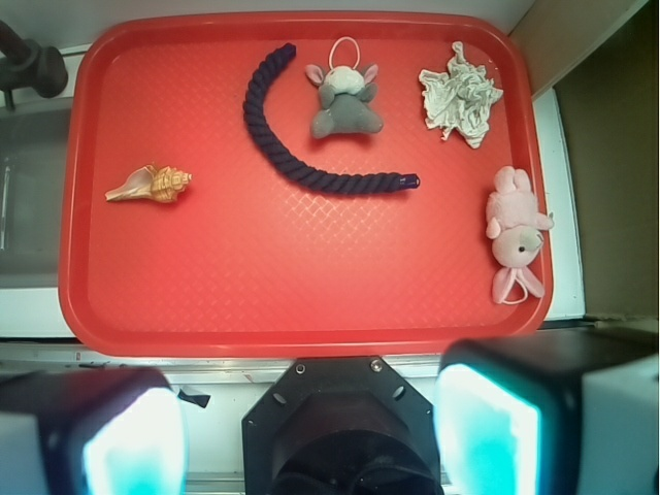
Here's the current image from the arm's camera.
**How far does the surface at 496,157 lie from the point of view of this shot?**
approx. 11.6 in

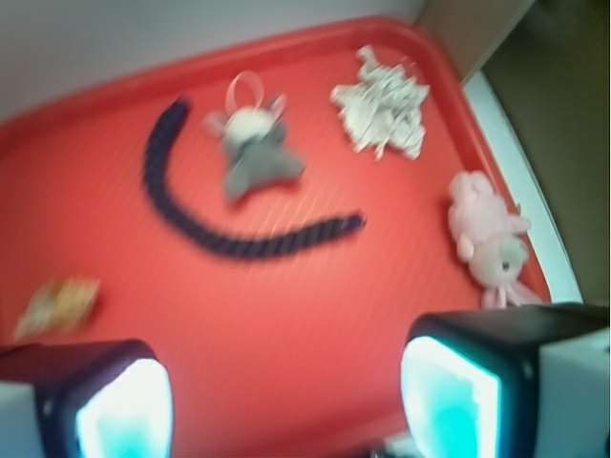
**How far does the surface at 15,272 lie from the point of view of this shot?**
approx. 8.5 in

